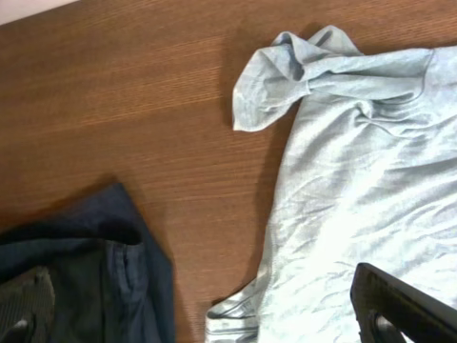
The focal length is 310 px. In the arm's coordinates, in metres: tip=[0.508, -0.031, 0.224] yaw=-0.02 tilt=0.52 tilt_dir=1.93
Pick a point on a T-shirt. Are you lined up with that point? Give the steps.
T-shirt: at (390, 198)
Spot straight below the gripper: (250, 211)
Offset right in the image: about 0.133 m
Offset up in the image: about 0.016 m
Image right, in the arm's axes = (cos(yaw), sin(yaw)) = (cos(-0.02), sin(-0.02)) = (1.000, -0.020)
Image up, in the arm's axes = (-sin(yaw), cos(yaw)) = (0.020, 1.000)
Move = offset right * image right + offset up * image up = 0.133 * (1.000, -0.020) + 0.016 * (0.020, 1.000) = (0.133, 0.013) m
Target = tip + move = (0.508, -0.031) + (0.133, 0.013) = (0.641, -0.018) m
Distance to move = sqrt(0.133^2 + 0.013^2) = 0.134 m
Lined up (within 0.02 m)? 0.134 >= 0.02, so no
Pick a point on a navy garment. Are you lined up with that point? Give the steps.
Navy garment: at (99, 251)
Spot straight below the gripper: (250, 211)
Offset right in the image: about -0.150 m
Offset up in the image: about -0.042 m
Image right, in the arm's axes = (cos(yaw), sin(yaw)) = (cos(-0.02), sin(-0.02)) = (1.000, -0.020)
Image up, in the arm's axes = (-sin(yaw), cos(yaw)) = (0.020, 1.000)
Move = offset right * image right + offset up * image up = -0.150 * (1.000, -0.020) + (-0.042) * (0.020, 1.000) = (-0.151, -0.039) m
Target = tip + move = (0.508, -0.031) + (-0.151, -0.039) = (0.357, -0.070) m
Distance to move = sqrt((-0.151)^2 + (-0.039)^2) = 0.156 m
Lined up (within 0.02 m)? 0.156 >= 0.02, so no
